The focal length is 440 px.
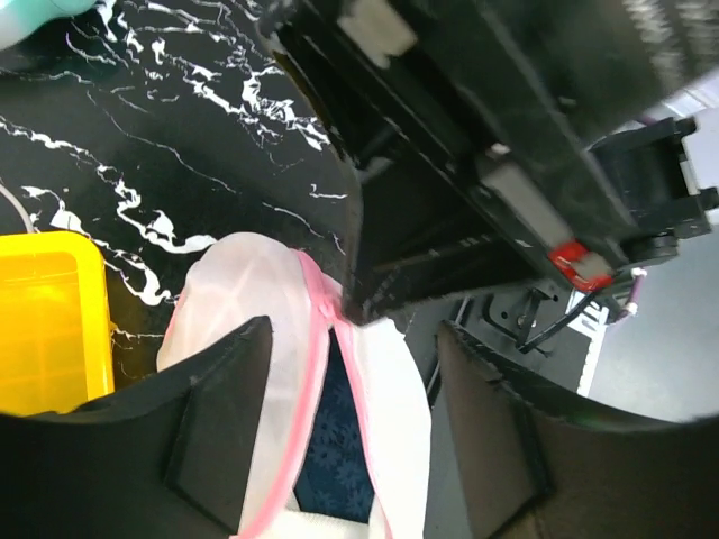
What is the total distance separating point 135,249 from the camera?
1.008 feet

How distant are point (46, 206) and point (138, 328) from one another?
0.106m

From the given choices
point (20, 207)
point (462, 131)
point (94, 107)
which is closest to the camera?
point (462, 131)

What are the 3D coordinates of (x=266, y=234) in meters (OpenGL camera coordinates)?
(-0.072, 0.030, -0.337)

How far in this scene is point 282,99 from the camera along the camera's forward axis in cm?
36.9

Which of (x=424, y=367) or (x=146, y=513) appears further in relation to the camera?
(x=424, y=367)

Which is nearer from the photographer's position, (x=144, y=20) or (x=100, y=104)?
(x=100, y=104)

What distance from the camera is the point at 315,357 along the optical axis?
169 millimetres

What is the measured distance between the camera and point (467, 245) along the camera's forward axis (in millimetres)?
126

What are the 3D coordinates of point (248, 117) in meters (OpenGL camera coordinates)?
(-0.092, 0.128, -0.356)

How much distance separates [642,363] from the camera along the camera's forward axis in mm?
407

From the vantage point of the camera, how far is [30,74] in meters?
0.316

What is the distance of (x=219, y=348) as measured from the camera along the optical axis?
0.110 meters

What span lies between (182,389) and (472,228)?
0.086 m

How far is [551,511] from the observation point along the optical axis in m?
0.064

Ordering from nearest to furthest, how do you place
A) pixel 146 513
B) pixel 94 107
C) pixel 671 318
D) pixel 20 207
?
1. pixel 146 513
2. pixel 20 207
3. pixel 94 107
4. pixel 671 318

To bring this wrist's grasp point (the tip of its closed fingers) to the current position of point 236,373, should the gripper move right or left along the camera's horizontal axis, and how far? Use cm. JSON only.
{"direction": "left", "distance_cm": 2.8}

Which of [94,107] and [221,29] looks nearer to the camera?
[94,107]

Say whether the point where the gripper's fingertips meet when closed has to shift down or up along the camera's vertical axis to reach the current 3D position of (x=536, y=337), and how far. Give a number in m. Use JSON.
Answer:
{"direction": "down", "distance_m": 0.035}

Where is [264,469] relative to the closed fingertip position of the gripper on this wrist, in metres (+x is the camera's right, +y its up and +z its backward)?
(-0.035, -0.057, -0.019)

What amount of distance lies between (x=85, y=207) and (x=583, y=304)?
37.8cm

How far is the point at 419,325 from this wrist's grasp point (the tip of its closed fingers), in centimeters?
21.8

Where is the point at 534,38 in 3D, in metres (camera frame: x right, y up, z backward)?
(0.031, 0.042, -0.077)

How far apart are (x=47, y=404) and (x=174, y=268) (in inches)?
4.45

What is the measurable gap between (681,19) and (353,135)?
0.062 metres

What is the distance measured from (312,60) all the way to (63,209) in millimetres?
293

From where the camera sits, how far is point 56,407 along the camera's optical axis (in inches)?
10.61
